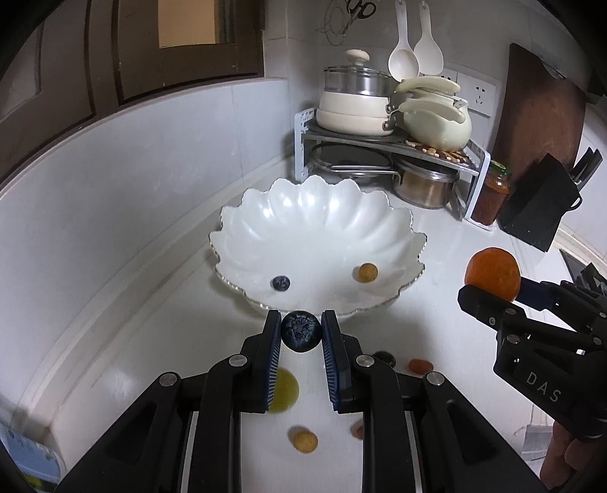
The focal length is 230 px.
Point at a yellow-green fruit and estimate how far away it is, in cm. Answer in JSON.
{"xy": [287, 387], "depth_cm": 18.2}
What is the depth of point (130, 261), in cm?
26.0
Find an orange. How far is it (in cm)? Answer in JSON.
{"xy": [492, 271], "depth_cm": 11.0}
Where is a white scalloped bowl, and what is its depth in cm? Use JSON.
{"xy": [313, 231], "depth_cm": 38.1}
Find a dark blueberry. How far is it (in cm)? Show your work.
Location: (300, 327)
Endpoints: (301, 310), (301, 352)
Apparent size = 352 - 310 = 42 px
True size ≈ 2.1 cm
Distance from the camera = focal length × true size / apparent size = 230 × 2.1 / 42 = 11.5 cm
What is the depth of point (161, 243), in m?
0.302
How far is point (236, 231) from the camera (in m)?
0.327
